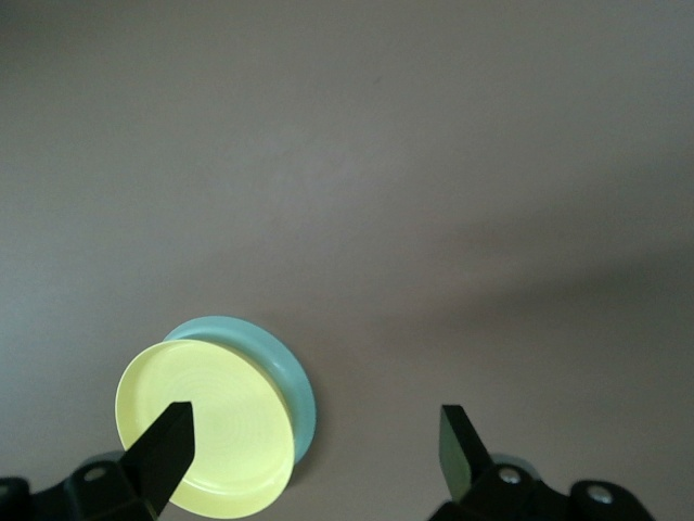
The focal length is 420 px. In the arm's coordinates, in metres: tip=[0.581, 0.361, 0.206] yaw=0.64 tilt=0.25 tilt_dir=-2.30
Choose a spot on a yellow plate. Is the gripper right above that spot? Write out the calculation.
Yellow plate: at (206, 441)
Where the gripper would land: (392, 293)
Error right in the picture ~ -0.183 m
Error up in the picture ~ -0.158 m
Picture right, in the arm's axes = (cos(yaw), sin(yaw)) = (cos(0.64), sin(0.64)) = (0.802, 0.597)
Picture up, in the arm's axes = (-sin(yaw), cos(yaw)) = (-0.597, 0.802)
Move = error right * picture right + error up * picture up = -0.183 * (0.802, 0.597) + (-0.158) * (-0.597, 0.802) = (-0.052, -0.236) m
Target = tip + move = (0.581, 0.361) + (-0.052, -0.236) = (0.529, 0.125) m
Length of the move = sqrt((-0.052)**2 + (-0.236)**2) = 0.242 m
Lined up (within 0.02 m)? 0.242 >= 0.02, so no
